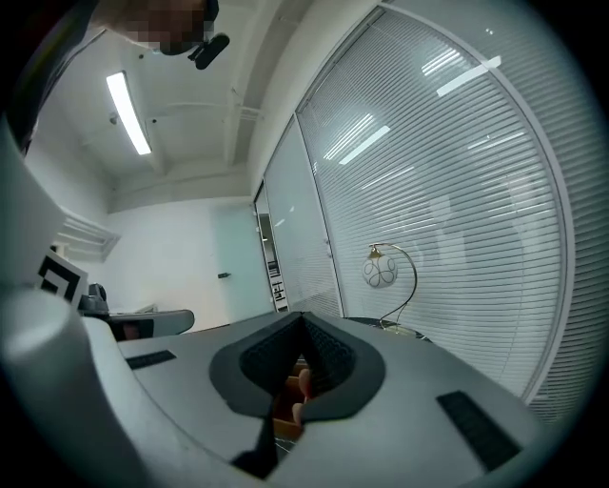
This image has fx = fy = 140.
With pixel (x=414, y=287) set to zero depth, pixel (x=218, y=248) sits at 1.99 metres.
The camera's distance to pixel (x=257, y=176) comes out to 2.22 metres.
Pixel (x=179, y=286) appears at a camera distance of 2.01 metres.
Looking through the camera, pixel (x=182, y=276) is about 2.06 metres away.
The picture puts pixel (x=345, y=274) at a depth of 0.88 metres.
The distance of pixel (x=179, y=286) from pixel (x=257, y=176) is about 2.38 metres.
